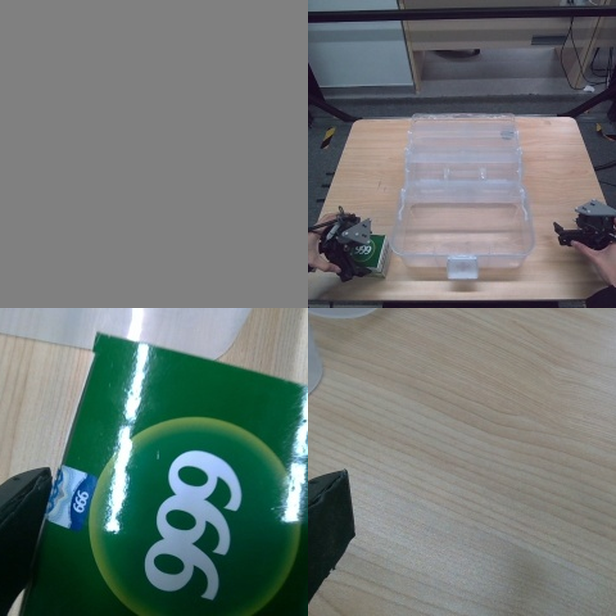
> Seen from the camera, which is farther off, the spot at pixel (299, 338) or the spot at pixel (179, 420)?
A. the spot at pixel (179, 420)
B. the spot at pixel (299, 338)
B. the spot at pixel (299, 338)
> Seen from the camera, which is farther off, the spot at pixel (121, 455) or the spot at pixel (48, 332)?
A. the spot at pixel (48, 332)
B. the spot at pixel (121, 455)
A. the spot at pixel (48, 332)
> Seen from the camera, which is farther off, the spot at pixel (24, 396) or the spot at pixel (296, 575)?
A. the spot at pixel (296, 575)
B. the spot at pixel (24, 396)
B. the spot at pixel (24, 396)
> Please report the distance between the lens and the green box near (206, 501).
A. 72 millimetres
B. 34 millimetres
A. 72 millimetres
